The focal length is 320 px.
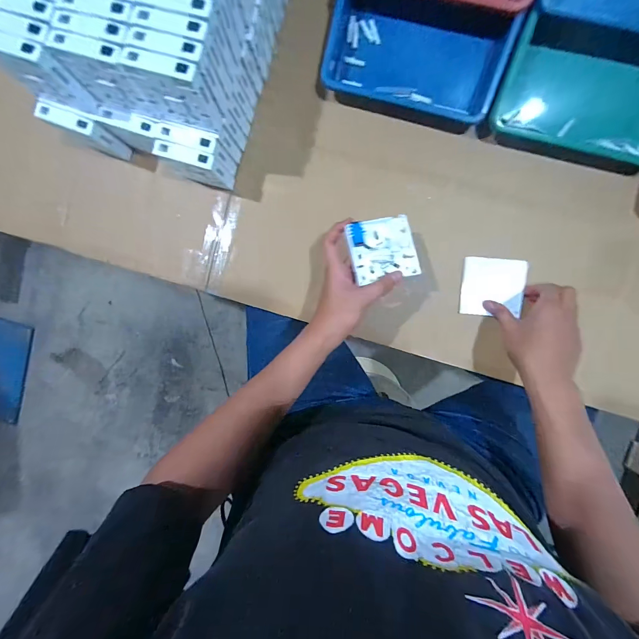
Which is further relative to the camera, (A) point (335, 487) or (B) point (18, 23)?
(B) point (18, 23)

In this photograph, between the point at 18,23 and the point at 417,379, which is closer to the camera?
the point at 18,23

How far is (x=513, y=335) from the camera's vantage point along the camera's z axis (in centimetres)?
42.4

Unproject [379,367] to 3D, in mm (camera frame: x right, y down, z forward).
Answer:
(235, 187, 1255)

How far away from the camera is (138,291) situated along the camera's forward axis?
1344 millimetres

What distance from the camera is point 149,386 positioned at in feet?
4.353

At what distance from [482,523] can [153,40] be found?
0.573 metres

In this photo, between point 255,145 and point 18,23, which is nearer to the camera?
point 18,23

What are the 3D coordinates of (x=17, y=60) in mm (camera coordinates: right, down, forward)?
(-355, -305, 376)

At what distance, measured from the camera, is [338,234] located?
0.443 meters

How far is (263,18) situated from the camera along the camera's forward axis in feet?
1.423

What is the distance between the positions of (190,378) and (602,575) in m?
1.311

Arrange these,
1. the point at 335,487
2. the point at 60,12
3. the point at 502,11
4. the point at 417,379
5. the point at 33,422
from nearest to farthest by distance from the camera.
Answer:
1. the point at 335,487
2. the point at 60,12
3. the point at 502,11
4. the point at 417,379
5. the point at 33,422

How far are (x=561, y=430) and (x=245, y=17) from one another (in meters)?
0.620

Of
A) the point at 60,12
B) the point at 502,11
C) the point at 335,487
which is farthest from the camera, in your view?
the point at 502,11

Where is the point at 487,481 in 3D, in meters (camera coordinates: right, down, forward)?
(0.239, 0.231, 0.455)

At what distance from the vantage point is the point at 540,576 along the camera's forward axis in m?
0.230

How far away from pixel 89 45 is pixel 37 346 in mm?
1511

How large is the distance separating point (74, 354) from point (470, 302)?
5.275 feet

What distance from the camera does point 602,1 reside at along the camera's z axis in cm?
45.0

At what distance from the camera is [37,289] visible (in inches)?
55.70

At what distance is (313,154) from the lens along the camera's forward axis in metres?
0.501

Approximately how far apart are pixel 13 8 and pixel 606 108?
0.746 metres
